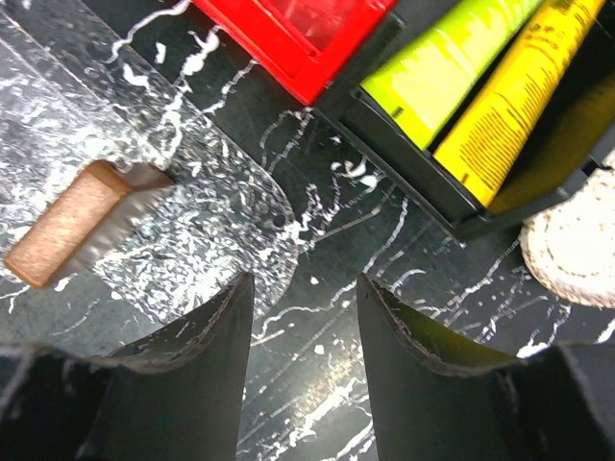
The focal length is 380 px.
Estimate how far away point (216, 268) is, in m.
0.240
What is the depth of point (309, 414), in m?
0.263
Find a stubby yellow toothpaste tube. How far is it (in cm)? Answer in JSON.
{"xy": [424, 84], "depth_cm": 19.3}
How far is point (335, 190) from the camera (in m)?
0.241
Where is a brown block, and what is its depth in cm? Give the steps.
Location: (101, 206)
Opposite edges: (27, 283), (143, 163)
Apparent size = √((143 - 27)² + (283 - 163)²) = 167 px
Real size ≈ 7.1 cm
Depth = focal length × real size / apparent size = 380 × 7.1 / 167 = 16.2 cm
